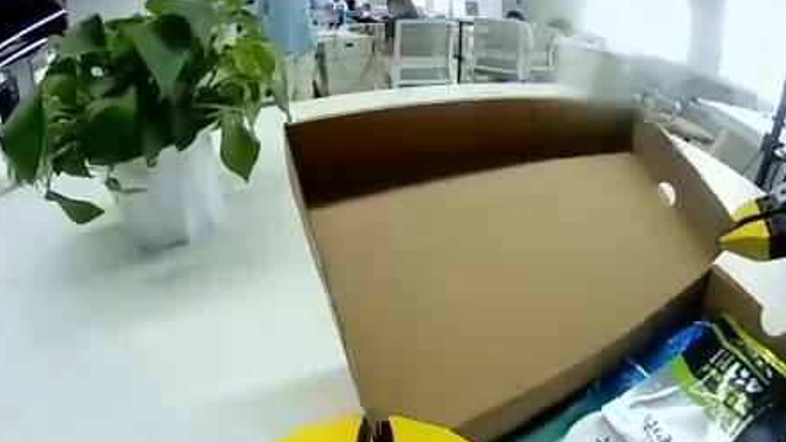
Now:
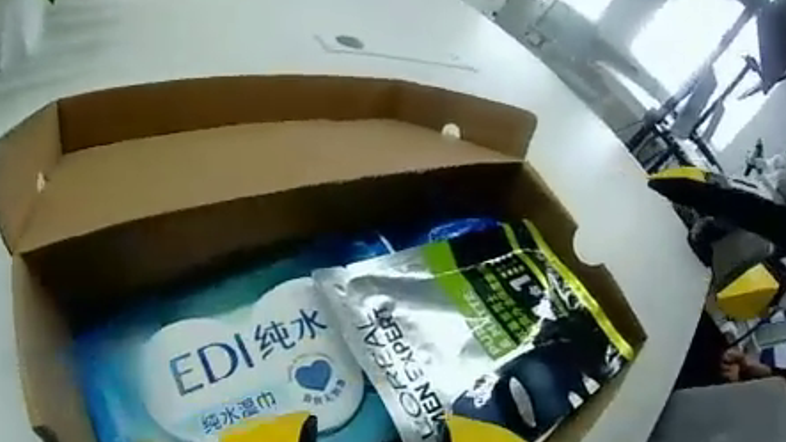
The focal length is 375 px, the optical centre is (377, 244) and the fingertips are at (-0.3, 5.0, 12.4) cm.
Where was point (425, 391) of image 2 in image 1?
out of view
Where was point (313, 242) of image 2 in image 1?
[593, 384]
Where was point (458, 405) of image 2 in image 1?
out of view
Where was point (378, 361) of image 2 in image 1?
out of view
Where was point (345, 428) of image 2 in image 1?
out of view
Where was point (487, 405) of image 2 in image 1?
out of view
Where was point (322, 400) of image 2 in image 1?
out of view
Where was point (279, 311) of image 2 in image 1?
out of view
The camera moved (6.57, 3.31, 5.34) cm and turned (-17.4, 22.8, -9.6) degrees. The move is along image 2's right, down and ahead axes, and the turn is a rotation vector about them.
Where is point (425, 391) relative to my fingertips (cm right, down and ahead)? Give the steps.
In image 1: out of view, so can't triangulate
Depth by eye ≈ 14.7 cm
Right of the camera ≈ 2.0 cm
Down from the camera ≈ 6.1 cm
Offset = (right, down, depth) - fingertips = (2.0, 6.1, 14.7) - (-0.3, 5.0, 12.4) = (2.3, 1.1, 2.3) cm
Between the fingers? no
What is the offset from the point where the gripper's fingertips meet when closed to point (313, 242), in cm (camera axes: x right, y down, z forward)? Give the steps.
In image 1: (593, 384)
Lens distortion: too large to triangulate
Depth by eye ≈ 18.8 cm
Right of the camera = (x - centre x) × depth / focal length = (313 - 377) × 18.8 / 375 = -3.2 cm
Down from the camera = (y - centre y) × depth / focal length = (242 - 244) × 18.8 / 375 = -0.1 cm
Offset = (right, down, depth) - fingertips = (-3.2, -0.1, 18.8) - (-0.3, 5.0, 12.4) = (-2.9, -5.1, 6.4) cm
Between the fingers? no
